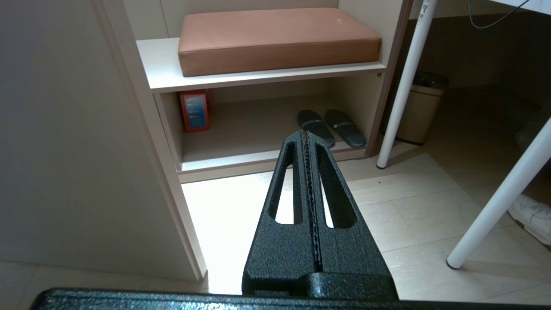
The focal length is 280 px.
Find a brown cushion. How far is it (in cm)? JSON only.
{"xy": [242, 41], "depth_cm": 92.7}
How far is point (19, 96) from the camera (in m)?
0.47
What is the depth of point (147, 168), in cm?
53.5
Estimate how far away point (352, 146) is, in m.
1.23
